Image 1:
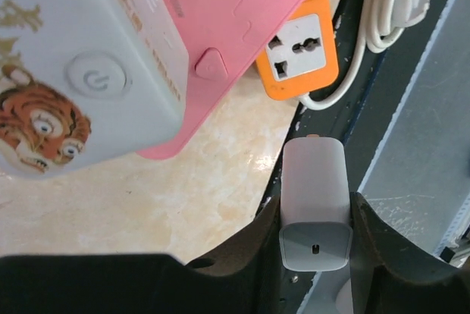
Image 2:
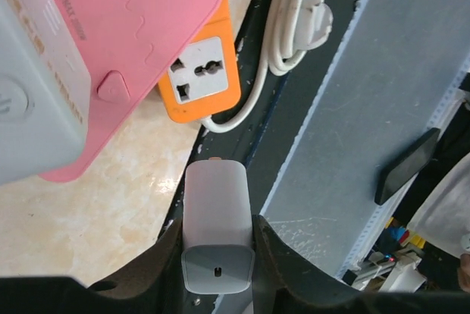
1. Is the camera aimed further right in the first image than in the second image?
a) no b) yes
a)
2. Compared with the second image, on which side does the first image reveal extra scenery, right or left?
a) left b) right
a)
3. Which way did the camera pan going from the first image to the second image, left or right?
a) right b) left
a)
